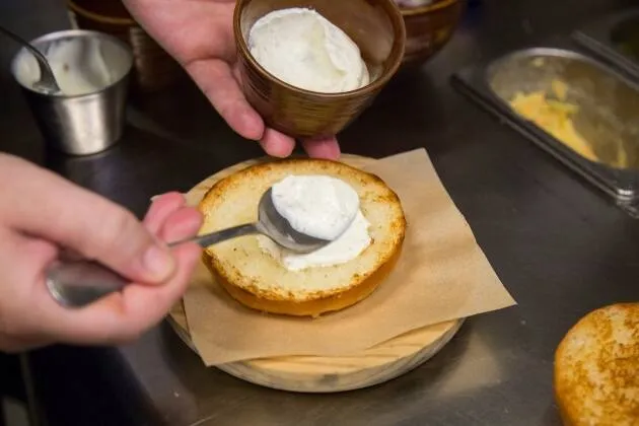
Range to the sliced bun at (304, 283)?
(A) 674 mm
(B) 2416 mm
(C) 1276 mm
A
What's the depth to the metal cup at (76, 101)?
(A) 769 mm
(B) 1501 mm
A
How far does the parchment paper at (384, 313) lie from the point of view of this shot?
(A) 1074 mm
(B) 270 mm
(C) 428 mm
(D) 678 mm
D
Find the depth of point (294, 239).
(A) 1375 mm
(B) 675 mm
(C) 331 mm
B
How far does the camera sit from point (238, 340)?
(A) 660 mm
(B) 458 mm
A
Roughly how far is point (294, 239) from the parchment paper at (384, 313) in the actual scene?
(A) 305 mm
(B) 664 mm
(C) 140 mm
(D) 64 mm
D
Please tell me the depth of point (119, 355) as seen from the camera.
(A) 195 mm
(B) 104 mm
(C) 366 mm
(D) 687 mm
D
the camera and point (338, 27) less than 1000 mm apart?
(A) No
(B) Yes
B
